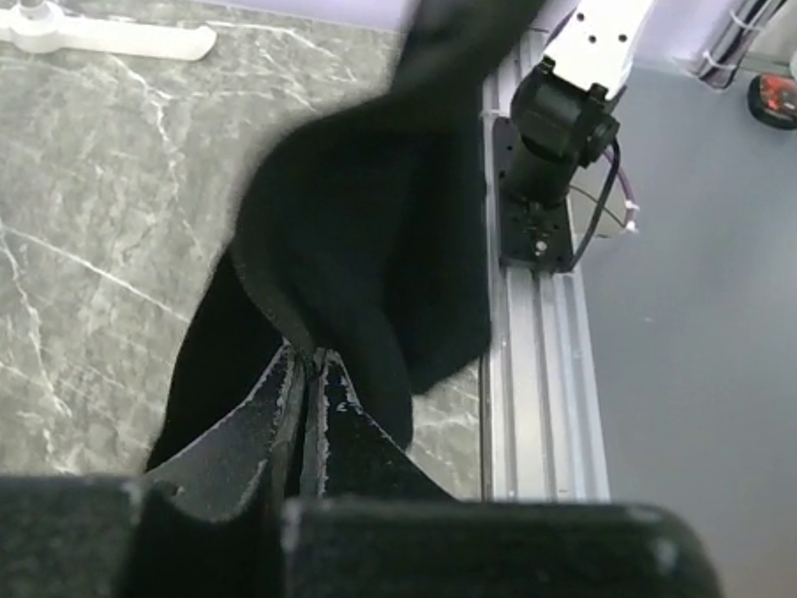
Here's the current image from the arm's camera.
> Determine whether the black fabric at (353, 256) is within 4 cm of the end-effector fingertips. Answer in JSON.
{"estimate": true}
